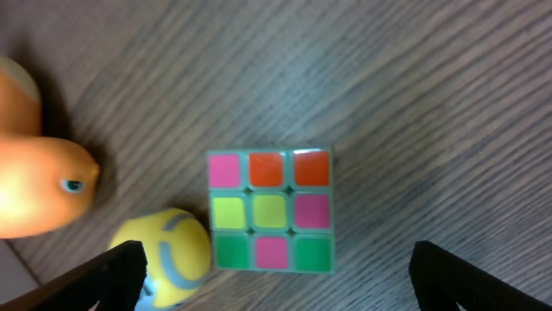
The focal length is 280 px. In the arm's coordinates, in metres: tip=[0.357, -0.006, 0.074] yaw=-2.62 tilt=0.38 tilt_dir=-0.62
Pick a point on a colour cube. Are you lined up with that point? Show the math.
Colour cube: at (271, 202)
Going straight down, the gripper lands at: (284, 228)
Error right in the picture ≈ -0.006 m
Error up in the picture ≈ 0.012 m
Picture right, in the arm's axes = (cos(yaw), sin(yaw)) = (cos(-2.62), sin(-2.62)) = (-0.867, -0.498)
Picture up, in the arm's axes = (-sin(yaw), cos(yaw)) = (0.498, -0.867)
Move = error right · picture right + error up · picture up = -0.006 · (-0.867, -0.498) + 0.012 · (0.498, -0.867) = (0.011, -0.007) m
Goal = tip + move = (0.357, -0.006) + (0.011, -0.007) = (0.368, -0.013) m
Distance to move = √(0.011² + (-0.007)²) = 0.013 m
Lined up (within 0.02 m)? 0.013 < 0.02, so yes
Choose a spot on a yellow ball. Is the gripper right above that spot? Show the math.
Yellow ball: at (169, 231)
Going straight down, the gripper lands at: (284, 228)
Error right in the picture ≈ -0.064 m
Error up in the picture ≈ -0.012 m
Picture right, in the arm's axes = (cos(yaw), sin(yaw)) = (cos(-2.62), sin(-2.62)) = (-0.867, -0.498)
Picture up, in the arm's axes = (-sin(yaw), cos(yaw)) = (0.498, -0.867)
Move = error right · picture right + error up · picture up = -0.064 · (-0.867, -0.498) + (-0.012) · (0.498, -0.867) = (0.050, 0.042) m
Goal = tip + move = (0.357, -0.006) + (0.050, 0.042) = (0.407, 0.036) m
Distance to move = √(0.050² + 0.042²) = 0.065 m
Lined up (within 0.02 m)? 0.065 ≥ 0.02, so no
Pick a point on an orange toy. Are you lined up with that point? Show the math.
Orange toy: at (48, 168)
Going straight down, the gripper lands at: (284, 228)
Error right in the picture ≈ -0.140 m
Error up in the picture ≈ 0.022 m
Picture right, in the arm's axes = (cos(yaw), sin(yaw)) = (cos(-2.62), sin(-2.62)) = (-0.867, -0.498)
Picture up, in the arm's axes = (-sin(yaw), cos(yaw)) = (0.498, -0.867)
Move = error right · picture right + error up · picture up = -0.140 · (-0.867, -0.498) + 0.022 · (0.498, -0.867) = (0.132, 0.051) m
Goal = tip + move = (0.357, -0.006) + (0.132, 0.051) = (0.489, 0.045) m
Distance to move = √(0.132² + 0.051²) = 0.142 m
Lined up (within 0.02 m)? 0.142 ≥ 0.02, so no
